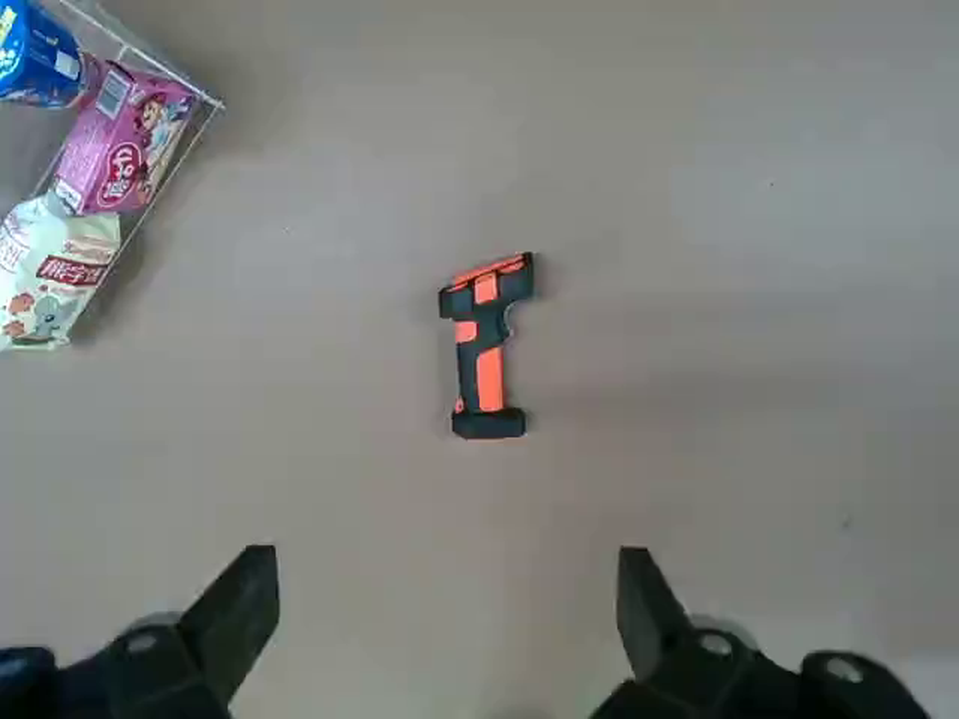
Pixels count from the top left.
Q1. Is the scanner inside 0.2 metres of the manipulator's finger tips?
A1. No

